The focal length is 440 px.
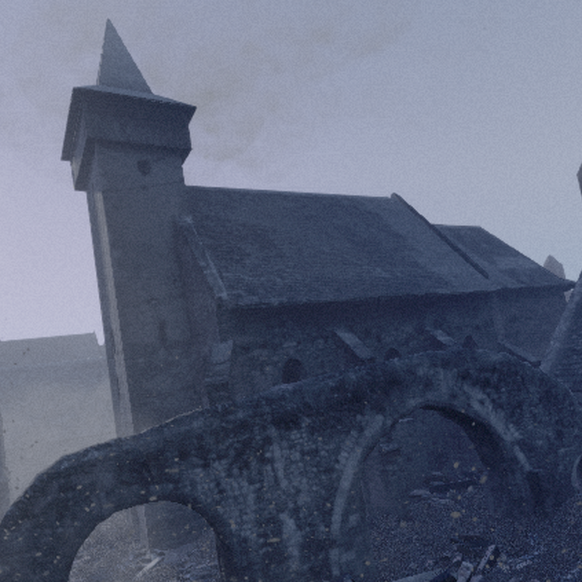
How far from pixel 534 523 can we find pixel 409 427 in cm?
523

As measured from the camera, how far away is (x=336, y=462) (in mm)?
9393

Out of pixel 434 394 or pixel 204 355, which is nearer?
pixel 434 394

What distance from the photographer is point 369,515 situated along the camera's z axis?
14.0m

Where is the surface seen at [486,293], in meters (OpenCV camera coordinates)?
(8.38, 0.25, 20.23)

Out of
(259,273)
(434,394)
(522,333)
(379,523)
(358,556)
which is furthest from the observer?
(522,333)

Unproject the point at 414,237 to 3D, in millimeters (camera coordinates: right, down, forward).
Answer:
(5710, -2390, 21893)

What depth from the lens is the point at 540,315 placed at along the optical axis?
22.6m

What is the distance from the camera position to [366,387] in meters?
10.2

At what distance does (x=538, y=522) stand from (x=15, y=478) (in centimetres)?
3009

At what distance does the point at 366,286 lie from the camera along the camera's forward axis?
16811 mm

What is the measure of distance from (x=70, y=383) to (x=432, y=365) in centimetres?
3182

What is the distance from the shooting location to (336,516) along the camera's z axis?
9.08m

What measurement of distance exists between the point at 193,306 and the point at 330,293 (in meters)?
4.75

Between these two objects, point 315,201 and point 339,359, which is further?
point 315,201

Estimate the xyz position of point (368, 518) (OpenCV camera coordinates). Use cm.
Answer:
(246, 733, 1374)

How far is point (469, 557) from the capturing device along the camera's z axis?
376 inches

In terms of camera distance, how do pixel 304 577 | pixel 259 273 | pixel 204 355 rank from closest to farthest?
1. pixel 304 577
2. pixel 204 355
3. pixel 259 273

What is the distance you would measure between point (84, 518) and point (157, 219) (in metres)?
11.0

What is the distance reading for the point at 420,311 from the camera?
58.5ft

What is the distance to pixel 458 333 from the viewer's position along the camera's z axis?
1867cm

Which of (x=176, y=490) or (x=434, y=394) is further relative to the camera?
(x=434, y=394)

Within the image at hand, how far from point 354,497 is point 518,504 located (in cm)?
497
